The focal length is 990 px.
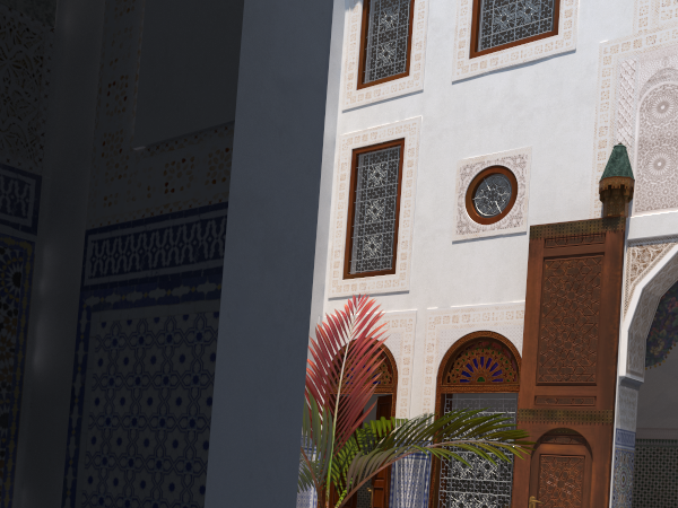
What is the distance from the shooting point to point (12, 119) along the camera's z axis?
5.26ft

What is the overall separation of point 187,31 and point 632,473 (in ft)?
16.7

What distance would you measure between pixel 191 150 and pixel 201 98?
0.23ft

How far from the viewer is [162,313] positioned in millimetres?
1368

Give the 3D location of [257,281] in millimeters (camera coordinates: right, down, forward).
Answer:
(-92, 31, 1125)

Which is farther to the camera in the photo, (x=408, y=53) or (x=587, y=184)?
(x=408, y=53)

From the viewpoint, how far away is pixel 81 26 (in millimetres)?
1664

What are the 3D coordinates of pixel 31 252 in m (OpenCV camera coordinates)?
(-0.50, 0.00, 1.60)

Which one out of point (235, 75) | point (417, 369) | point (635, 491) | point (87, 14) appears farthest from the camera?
point (635, 491)

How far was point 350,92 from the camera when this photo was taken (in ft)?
25.2

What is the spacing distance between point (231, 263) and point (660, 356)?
532 cm

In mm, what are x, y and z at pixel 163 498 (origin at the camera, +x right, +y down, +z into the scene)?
(-235, 325, 1287)

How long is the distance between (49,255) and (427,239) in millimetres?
5434

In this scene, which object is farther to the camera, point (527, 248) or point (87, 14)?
point (527, 248)

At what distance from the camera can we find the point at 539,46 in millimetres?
6713

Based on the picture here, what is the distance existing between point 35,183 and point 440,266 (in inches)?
209

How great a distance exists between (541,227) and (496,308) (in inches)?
22.8

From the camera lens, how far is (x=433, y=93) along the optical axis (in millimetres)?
7188

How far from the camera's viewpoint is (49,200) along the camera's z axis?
1.63m

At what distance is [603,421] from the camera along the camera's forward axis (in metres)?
5.73

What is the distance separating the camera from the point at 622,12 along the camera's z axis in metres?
6.40

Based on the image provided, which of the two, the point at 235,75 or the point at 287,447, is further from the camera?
the point at 235,75

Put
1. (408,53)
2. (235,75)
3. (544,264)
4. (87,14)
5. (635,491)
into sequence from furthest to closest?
(635,491) > (408,53) > (544,264) > (87,14) > (235,75)
